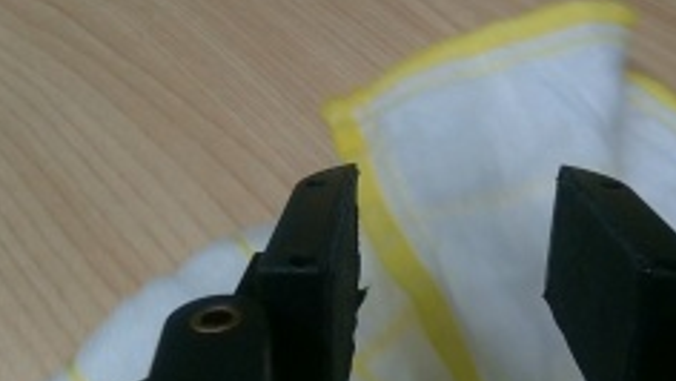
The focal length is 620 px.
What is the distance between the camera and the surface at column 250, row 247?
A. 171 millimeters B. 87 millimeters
A. 171 millimeters

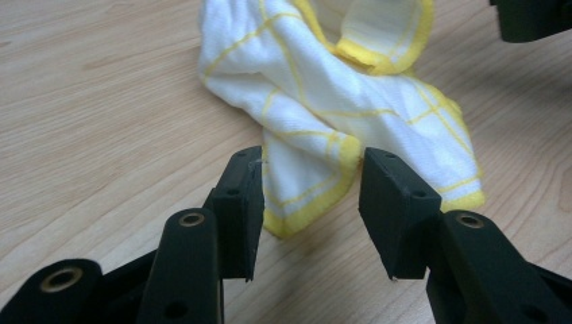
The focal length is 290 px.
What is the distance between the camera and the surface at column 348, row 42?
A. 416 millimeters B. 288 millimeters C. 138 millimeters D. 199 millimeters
C. 138 millimeters

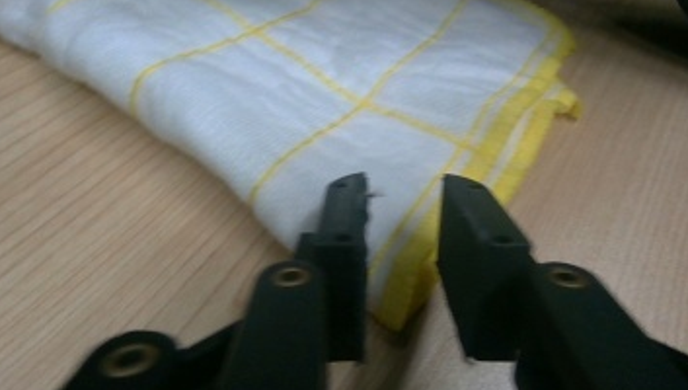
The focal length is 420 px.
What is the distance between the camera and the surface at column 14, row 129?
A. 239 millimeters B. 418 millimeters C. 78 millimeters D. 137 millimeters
D. 137 millimeters

